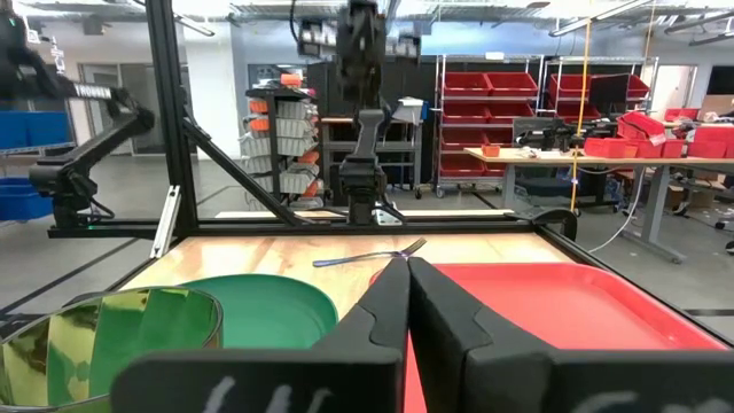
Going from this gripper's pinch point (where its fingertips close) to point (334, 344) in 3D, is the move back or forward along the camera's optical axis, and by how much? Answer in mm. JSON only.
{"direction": "back", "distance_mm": 50}

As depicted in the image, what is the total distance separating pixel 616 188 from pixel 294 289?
154.97 inches

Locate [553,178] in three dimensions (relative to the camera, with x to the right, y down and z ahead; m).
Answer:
(1.518, -0.241, 3.047)

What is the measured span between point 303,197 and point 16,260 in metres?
2.003

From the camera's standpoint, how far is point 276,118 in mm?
2667

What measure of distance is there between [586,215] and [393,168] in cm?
196.1

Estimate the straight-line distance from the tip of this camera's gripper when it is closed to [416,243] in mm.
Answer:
587

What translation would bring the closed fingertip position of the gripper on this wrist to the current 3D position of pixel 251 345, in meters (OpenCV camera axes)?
(-0.137, 0.131, 0.293)

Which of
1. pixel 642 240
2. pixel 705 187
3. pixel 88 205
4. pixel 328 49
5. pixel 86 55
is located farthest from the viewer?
pixel 86 55

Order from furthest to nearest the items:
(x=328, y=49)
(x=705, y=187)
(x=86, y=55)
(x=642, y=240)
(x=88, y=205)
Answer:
(x=86, y=55) → (x=705, y=187) → (x=642, y=240) → (x=88, y=205) → (x=328, y=49)

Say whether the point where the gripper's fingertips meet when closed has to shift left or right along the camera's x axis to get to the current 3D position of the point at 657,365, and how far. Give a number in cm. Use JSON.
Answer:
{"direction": "right", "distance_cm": 1.7}

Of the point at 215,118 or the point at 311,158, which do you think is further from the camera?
the point at 215,118

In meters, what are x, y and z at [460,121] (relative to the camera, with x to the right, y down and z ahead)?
(0.985, -0.926, 3.984)

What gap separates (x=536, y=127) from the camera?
2592 mm

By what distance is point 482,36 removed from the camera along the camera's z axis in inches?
189.05

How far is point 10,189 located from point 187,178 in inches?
141.57

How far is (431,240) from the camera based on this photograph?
725 mm

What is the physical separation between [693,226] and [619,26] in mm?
2808

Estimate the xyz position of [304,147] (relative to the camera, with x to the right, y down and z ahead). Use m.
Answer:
(-0.461, -0.436, 2.701)

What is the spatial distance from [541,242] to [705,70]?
18.803 feet

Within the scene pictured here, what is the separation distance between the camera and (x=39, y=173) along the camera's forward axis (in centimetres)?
70.0

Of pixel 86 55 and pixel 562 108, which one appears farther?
pixel 86 55

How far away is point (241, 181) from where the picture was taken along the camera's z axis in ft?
2.389

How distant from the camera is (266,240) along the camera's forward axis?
734mm

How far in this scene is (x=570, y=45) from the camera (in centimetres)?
482.1

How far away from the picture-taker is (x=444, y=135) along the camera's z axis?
404.3 centimetres

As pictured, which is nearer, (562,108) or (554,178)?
(554,178)
